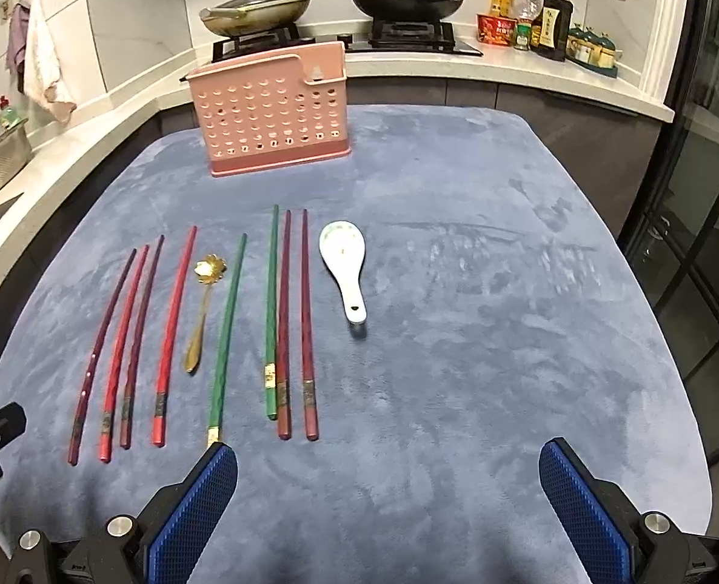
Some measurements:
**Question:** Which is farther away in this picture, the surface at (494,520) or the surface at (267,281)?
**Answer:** surface at (267,281)

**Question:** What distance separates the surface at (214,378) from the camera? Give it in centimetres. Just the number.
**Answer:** 25.2

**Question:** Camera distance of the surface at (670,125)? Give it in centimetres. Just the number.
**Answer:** 72.2

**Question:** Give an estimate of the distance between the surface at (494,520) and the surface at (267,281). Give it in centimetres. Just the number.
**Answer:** 25.0

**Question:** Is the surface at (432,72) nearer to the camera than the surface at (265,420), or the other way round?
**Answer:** surface at (265,420)

